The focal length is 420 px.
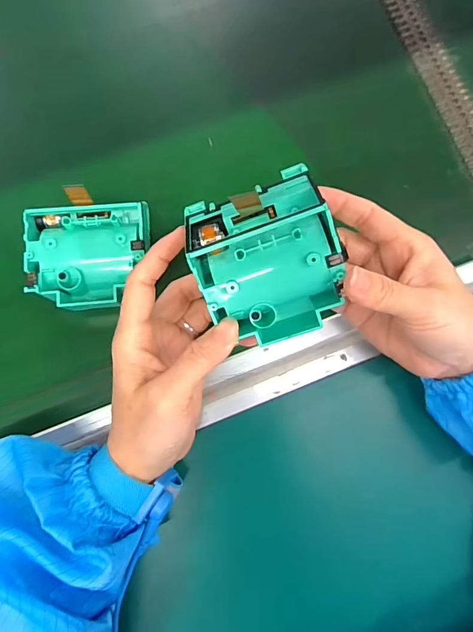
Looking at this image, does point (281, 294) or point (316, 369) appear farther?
point (316, 369)

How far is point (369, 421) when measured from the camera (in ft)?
1.562

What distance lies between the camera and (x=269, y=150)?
1.057 feet

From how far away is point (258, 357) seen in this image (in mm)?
291

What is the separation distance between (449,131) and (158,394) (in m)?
0.303

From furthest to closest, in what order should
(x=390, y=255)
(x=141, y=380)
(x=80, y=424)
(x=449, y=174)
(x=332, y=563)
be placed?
(x=332, y=563) > (x=449, y=174) > (x=80, y=424) > (x=390, y=255) > (x=141, y=380)

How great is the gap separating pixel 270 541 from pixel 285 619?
0.077 meters

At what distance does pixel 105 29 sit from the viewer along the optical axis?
1.944ft

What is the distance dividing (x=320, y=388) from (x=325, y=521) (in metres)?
0.152

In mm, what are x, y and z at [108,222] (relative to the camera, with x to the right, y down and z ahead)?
(-83, -60, 269)

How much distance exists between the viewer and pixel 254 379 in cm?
28.9

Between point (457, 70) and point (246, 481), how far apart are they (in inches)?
18.18

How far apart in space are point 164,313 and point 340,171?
181mm

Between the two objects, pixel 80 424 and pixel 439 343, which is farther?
pixel 80 424

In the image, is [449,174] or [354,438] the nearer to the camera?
[449,174]

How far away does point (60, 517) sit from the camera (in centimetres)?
21.3

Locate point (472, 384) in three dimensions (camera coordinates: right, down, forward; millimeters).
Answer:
(135, 39, 239)

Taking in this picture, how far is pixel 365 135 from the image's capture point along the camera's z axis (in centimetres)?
32.6

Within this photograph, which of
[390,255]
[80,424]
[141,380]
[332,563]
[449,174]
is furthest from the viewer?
[332,563]

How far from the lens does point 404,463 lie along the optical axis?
456 mm

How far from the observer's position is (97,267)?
0.266 meters

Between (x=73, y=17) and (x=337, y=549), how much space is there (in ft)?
2.453

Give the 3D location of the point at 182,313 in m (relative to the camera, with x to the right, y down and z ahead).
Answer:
(-0.033, -0.001, 0.256)
